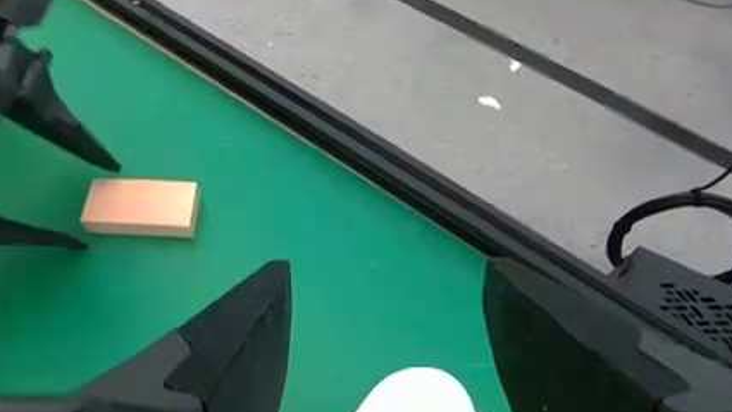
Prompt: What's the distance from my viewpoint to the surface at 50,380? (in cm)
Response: Depth: 26.7 centimeters.

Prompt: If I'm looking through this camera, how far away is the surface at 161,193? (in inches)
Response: Roughly 12.3 inches.

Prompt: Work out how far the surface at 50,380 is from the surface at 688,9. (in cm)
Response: Just about 211.9 centimeters.

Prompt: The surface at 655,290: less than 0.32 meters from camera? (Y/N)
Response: N.

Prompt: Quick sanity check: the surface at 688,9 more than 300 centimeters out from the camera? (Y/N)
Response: N.

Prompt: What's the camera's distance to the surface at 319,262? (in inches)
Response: 12.4 inches or so.

